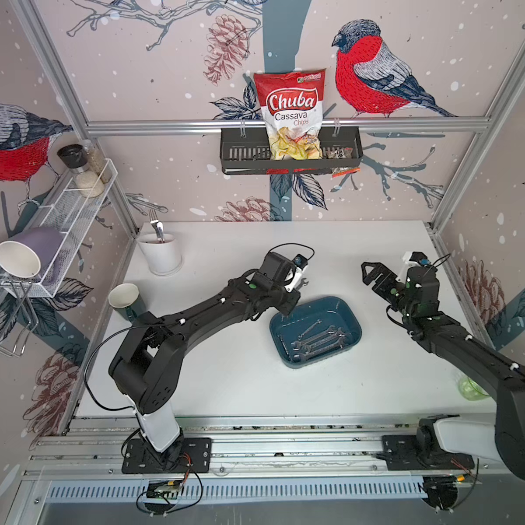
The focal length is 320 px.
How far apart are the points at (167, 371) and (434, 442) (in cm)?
56.7
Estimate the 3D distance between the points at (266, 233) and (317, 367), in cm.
54.3
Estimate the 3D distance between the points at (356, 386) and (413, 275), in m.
0.36
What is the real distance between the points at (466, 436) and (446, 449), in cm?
8.4
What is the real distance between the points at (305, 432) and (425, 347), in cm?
38.0
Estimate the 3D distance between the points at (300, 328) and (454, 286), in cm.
56.2
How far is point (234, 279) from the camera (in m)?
0.68
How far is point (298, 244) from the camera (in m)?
0.69
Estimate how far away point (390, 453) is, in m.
0.74
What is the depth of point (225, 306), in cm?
58.8
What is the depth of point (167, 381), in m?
0.47
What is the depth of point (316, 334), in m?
0.94
